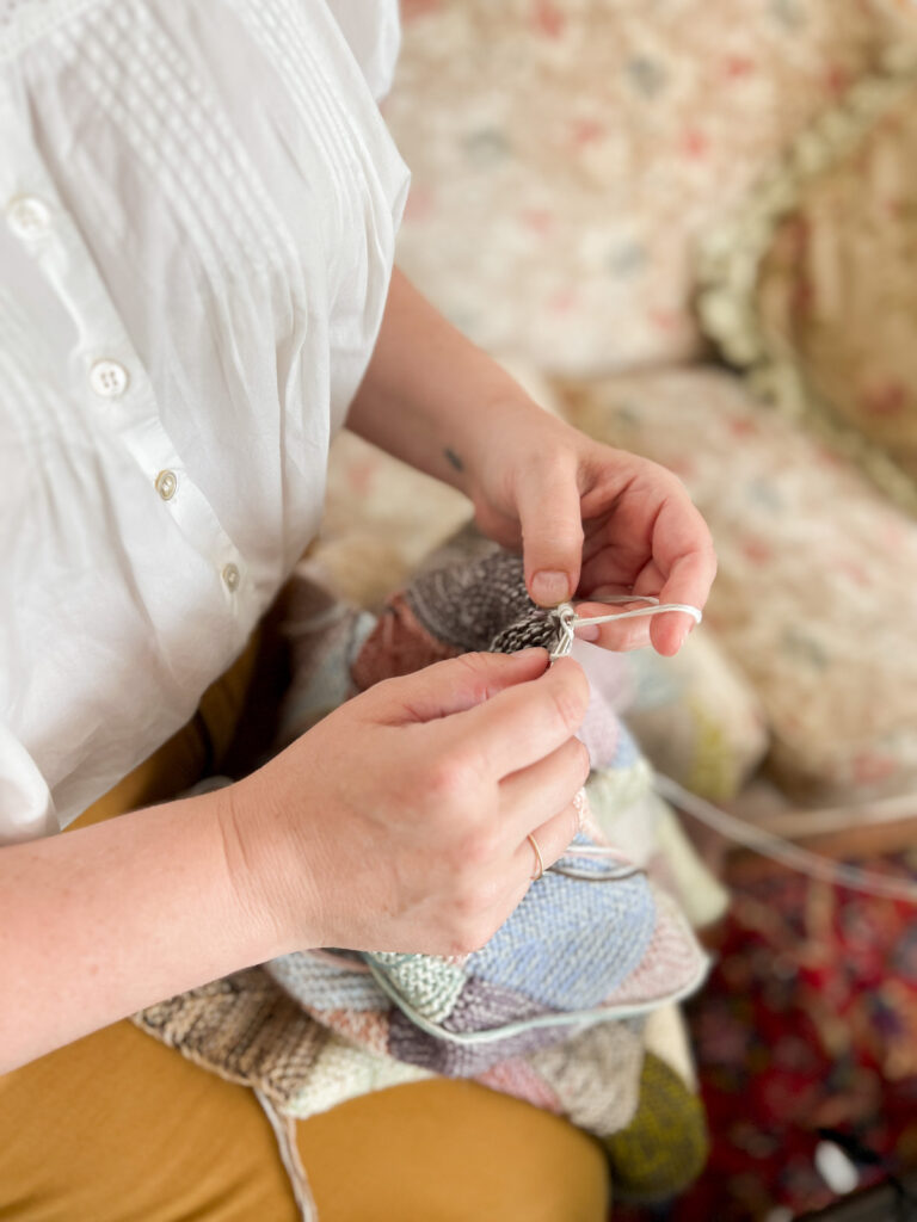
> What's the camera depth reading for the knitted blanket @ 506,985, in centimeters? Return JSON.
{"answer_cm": 40.7}
